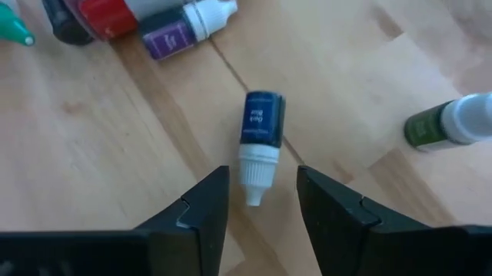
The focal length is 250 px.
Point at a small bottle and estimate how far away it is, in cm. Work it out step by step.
Location: (453, 125)
Endpoints: (445, 103), (456, 145)
Size in the image = sqrt((456 - 445)**2 + (145 - 103)**2) = 43 px
True size ~ 1.7 cm
Distance from the camera = focal length * true size / size in the image = 250 * 1.7 / 43 = 9.9 cm
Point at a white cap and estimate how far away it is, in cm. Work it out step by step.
Location: (258, 156)
Endpoints: (259, 144), (259, 205)
Size in the image = 205 - 144 = 61 px
True size ~ 2.6 cm
Distance from the camera = focal length * true size / size in the image = 250 * 2.6 / 61 = 10.7 cm
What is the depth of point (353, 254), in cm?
6.7
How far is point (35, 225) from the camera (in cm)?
11.5
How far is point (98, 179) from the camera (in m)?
0.118
